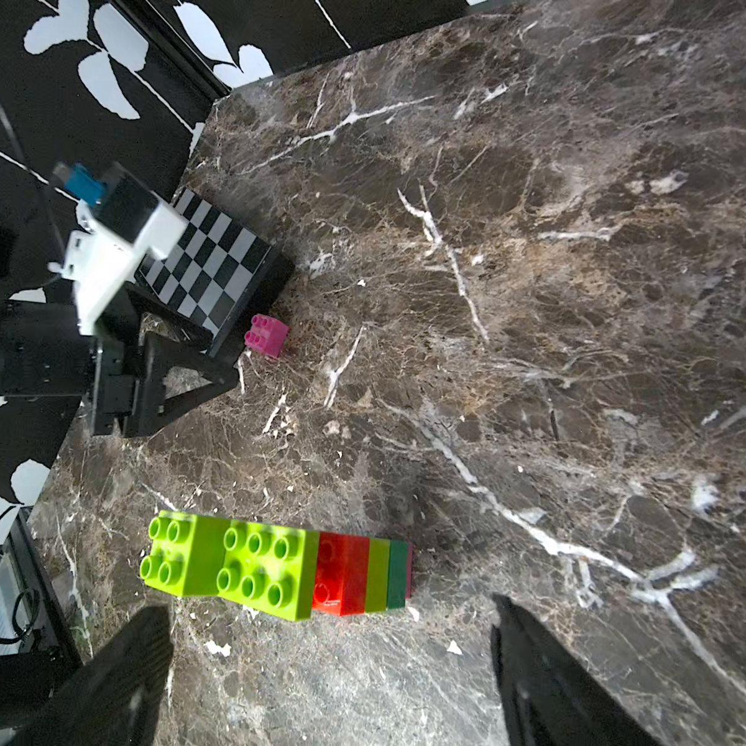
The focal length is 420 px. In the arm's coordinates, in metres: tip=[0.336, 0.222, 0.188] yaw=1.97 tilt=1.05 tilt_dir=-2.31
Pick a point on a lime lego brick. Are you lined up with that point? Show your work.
Lime lego brick: at (268, 573)
Where the gripper would land if lowered straight down: (524, 610)
Gap right in the image: about -0.068 m
Gap up in the image: about 0.013 m
Image right, in the arm's axes = (cos(yaw), sin(yaw)) = (cos(1.97), sin(1.97)) = (-0.389, 0.921)
Image up, in the arm's axes = (-sin(yaw), cos(yaw)) = (-0.921, -0.389)
Move = gap right * image right + gap up * image up = -0.068 * (-0.389, 0.921) + 0.013 * (-0.921, -0.389) = (0.014, -0.068) m
Goal = tip + move = (0.336, 0.222) + (0.014, -0.068) = (0.350, 0.154) m
Length of the move = sqrt(0.014^2 + (-0.068)^2) = 0.069 m
Lined up (within 0.02 m)? 0.069 >= 0.02, so no
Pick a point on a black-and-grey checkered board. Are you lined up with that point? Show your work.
Black-and-grey checkered board: at (202, 278)
Where the gripper would land if lowered straight down: (524, 610)
Gap right in the image: about -0.284 m
Gap up in the image: about 0.312 m
Image right, in the arm's axes = (cos(yaw), sin(yaw)) = (cos(1.97), sin(1.97)) = (-0.389, 0.921)
Image up, in the arm's axes = (-sin(yaw), cos(yaw)) = (-0.921, -0.389)
Move = gap right * image right + gap up * image up = -0.284 * (-0.389, 0.921) + 0.312 * (-0.921, -0.389) = (-0.177, -0.383) m
Goal = tip + move = (0.336, 0.222) + (-0.177, -0.383) = (0.159, -0.161) m
Length of the move = sqrt((-0.177)^2 + (-0.383)^2) = 0.422 m
Lined up (within 0.02 m)? 0.422 >= 0.02, so no
